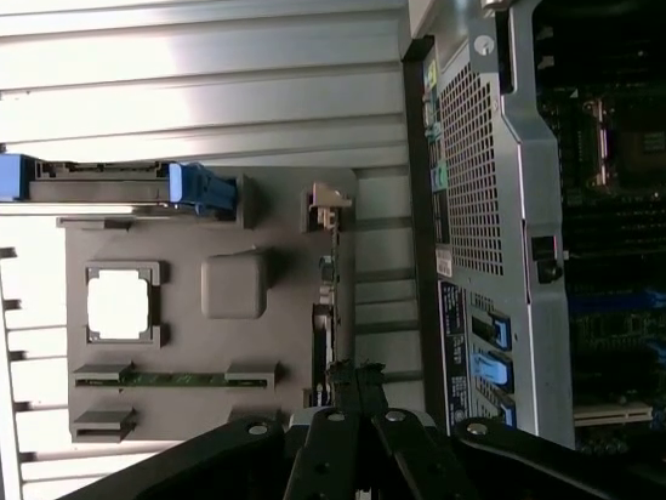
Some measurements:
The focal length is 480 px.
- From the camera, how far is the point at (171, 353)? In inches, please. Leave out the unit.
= 14.2
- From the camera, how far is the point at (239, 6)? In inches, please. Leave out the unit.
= 14.0
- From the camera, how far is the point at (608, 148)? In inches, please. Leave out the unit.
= 13.5
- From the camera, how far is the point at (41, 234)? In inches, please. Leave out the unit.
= 14.2
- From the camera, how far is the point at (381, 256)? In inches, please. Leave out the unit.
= 14.5
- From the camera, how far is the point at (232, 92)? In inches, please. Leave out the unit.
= 14.2
